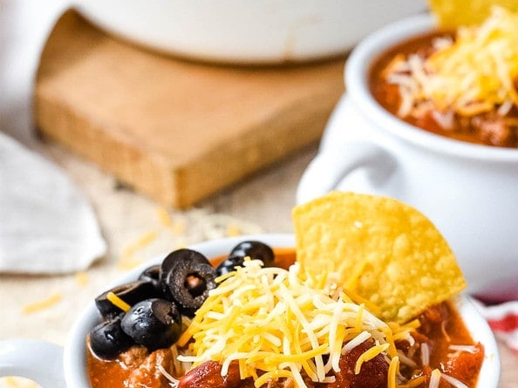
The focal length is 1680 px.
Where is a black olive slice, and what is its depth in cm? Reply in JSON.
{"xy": [125, 296], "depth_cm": 48.8}
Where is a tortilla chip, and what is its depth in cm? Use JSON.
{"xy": [377, 251], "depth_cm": 50.4}
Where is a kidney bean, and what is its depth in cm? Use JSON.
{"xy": [207, 382], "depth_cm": 46.3}
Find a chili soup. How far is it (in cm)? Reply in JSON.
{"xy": [275, 370], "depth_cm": 45.6}
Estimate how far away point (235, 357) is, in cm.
45.6
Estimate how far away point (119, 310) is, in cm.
48.8
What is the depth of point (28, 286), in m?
0.66
